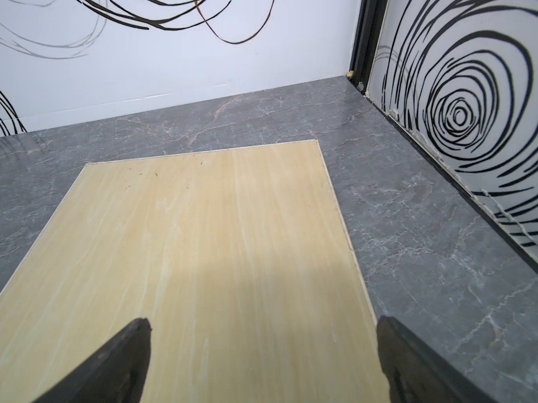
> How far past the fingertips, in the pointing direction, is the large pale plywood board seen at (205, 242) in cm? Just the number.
11.0
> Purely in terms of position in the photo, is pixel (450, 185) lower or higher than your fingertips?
higher
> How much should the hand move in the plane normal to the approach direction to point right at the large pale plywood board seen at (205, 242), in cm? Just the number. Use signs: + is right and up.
-5.6, -4.3
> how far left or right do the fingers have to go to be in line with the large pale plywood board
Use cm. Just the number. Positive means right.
-5.6
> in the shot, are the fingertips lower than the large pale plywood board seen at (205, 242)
yes
